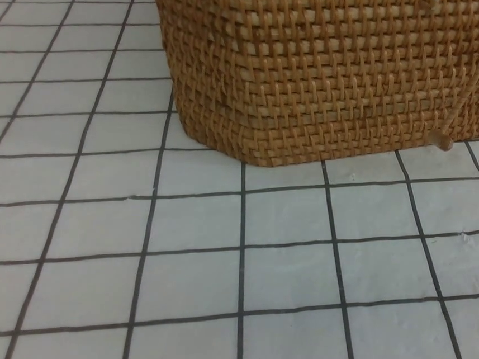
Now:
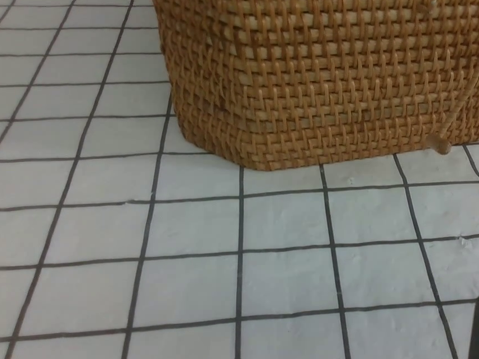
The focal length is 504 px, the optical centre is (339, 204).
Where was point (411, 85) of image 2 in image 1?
[413, 82]
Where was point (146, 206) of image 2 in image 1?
[148, 201]
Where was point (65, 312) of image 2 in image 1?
[67, 307]
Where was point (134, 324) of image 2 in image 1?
[137, 319]
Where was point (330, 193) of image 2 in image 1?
[332, 189]
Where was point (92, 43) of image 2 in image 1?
[93, 40]
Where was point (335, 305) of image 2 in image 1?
[337, 300]
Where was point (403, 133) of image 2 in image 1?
[405, 129]
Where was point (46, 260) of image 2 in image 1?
[48, 255]
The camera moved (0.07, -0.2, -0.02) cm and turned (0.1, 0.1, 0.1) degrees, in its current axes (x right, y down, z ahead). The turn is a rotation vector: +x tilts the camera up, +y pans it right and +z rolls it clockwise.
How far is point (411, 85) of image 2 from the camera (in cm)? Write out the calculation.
Match in image 1: (413, 82)
Lens distortion: small
With the camera's turn undone = (413, 82) rotated by (-0.1, -0.1, -0.1) degrees = (412, 83)
Parallax in y = 83 - 85 = -2 px, too small to triangulate
Depth by eye: about 28.4 cm
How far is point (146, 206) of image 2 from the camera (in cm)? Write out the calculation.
Match in image 1: (148, 201)
Lens distortion: small
With the camera's turn undone = (148, 201) rotated by (-0.1, -0.1, -0.1) degrees = (147, 202)
Parallax in y = 202 - 206 = -4 px, too small to triangulate
Depth by eye: about 27.7 cm
